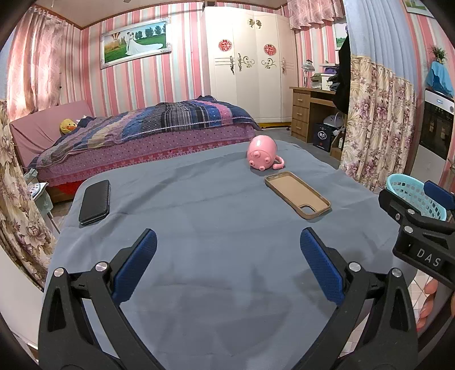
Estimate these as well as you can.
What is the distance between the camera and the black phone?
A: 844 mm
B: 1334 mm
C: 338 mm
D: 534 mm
C
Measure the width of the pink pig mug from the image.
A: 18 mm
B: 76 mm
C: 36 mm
B
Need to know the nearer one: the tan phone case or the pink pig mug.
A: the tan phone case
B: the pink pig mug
A
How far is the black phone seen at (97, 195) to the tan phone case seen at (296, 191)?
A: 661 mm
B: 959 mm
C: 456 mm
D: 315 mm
C
